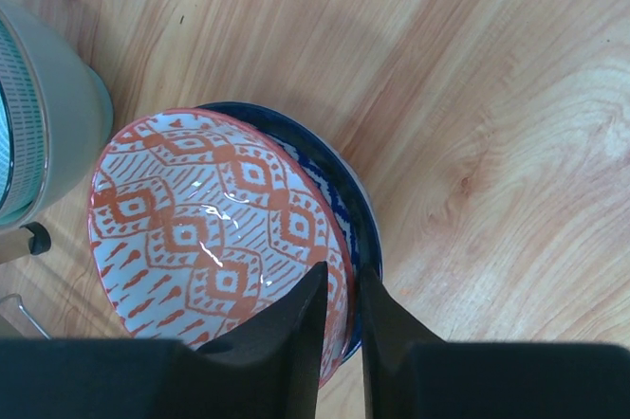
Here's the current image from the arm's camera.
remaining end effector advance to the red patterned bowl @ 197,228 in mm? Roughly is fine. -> Around 31 millimetres
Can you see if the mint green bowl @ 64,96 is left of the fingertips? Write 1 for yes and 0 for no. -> 1
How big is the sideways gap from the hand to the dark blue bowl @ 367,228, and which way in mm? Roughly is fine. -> Right by 9 millimetres
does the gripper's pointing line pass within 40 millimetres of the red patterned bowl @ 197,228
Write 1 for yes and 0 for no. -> 0
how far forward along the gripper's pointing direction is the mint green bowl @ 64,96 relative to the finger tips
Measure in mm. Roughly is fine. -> Around 80 millimetres
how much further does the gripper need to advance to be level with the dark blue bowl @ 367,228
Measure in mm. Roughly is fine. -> Around 14 millimetres
